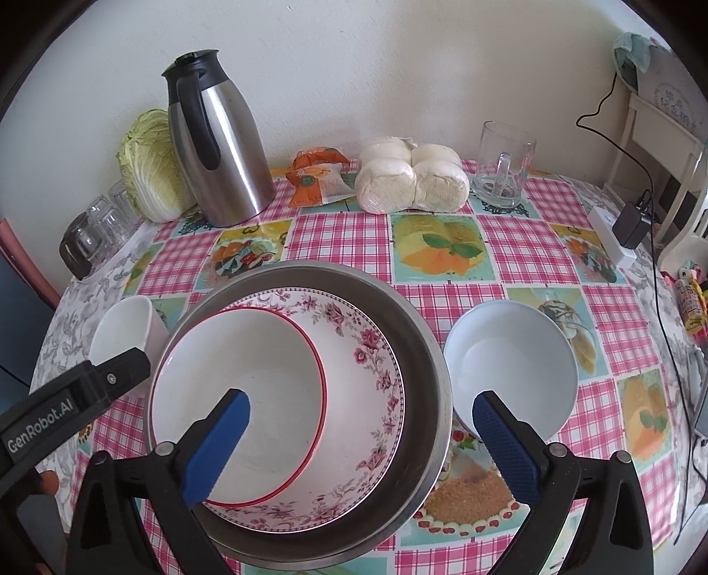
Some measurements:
Operator: Check if the surface at 553,223 is closer to camera than the surface at 233,510.
(a) No (b) Yes
Robot: (a)
Operator: Can you see whether the surface at 367,221 or the surface at 149,418 is farther from the camera?
(a) the surface at 367,221 (b) the surface at 149,418
Robot: (a)
Operator: Tell me the distance from the viewpoint to the surface at 294,457.
(a) 26.1 centimetres (b) 16.2 centimetres (c) 6.3 centimetres (d) 10.1 centimetres
Robot: (b)
Operator: Depth check: is the surface at 182,507 in front of the surface at 360,415 from the camera's point of view?
(a) No (b) Yes
Robot: (b)
Operator: Using depth, how far is the surface at 294,457 from the surface at 553,223?
(a) 26.5 centimetres (b) 44.8 centimetres
Robot: (b)
